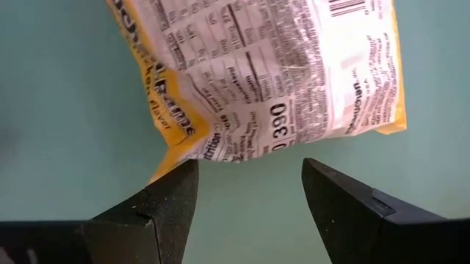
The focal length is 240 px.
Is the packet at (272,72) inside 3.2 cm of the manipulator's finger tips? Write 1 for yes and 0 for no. 0
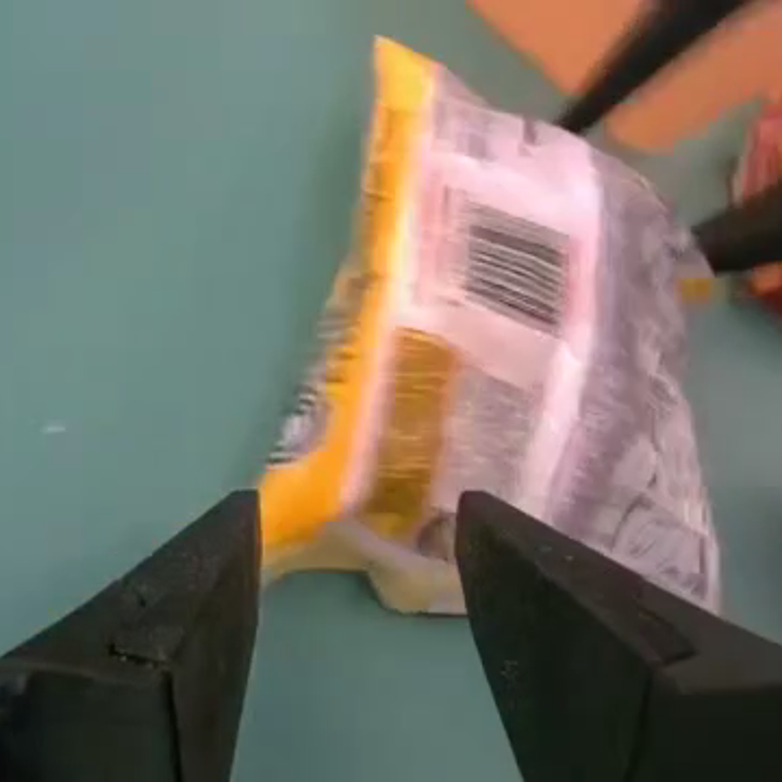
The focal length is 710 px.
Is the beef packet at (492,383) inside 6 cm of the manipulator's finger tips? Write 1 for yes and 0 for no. 1
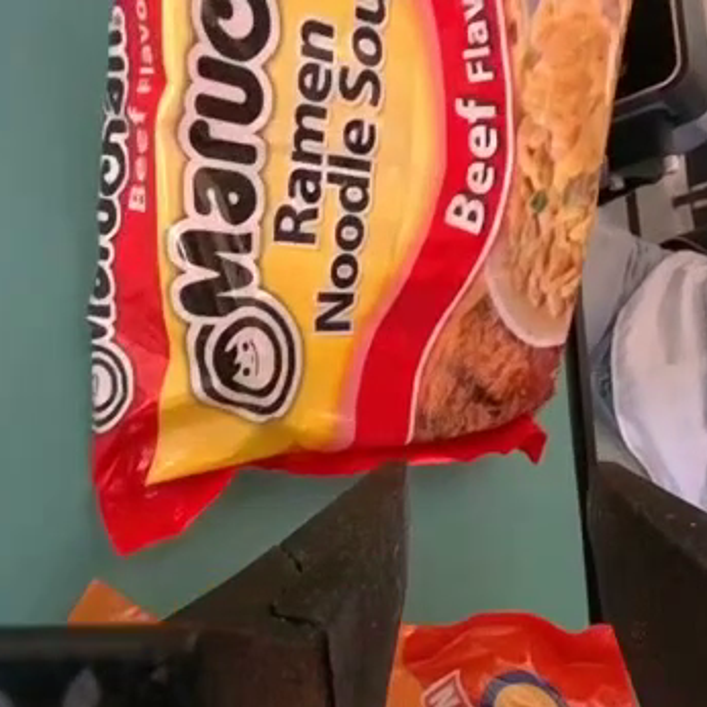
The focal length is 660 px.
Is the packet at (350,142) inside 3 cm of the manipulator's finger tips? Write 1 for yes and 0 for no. 0
